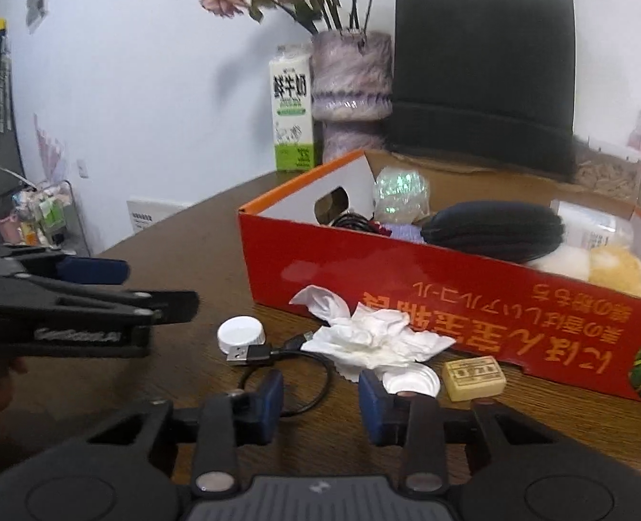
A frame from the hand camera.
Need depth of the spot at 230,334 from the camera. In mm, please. Estimated at 215 millimetres.
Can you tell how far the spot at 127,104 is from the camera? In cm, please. It's roughly 95.2 centimetres from the lens.
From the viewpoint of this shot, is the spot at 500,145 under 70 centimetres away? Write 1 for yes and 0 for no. 1
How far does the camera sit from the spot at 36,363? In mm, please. 203 millimetres from the camera.
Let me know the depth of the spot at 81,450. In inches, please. Maybe 2.1 inches.
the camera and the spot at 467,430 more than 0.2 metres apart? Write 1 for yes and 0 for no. 0
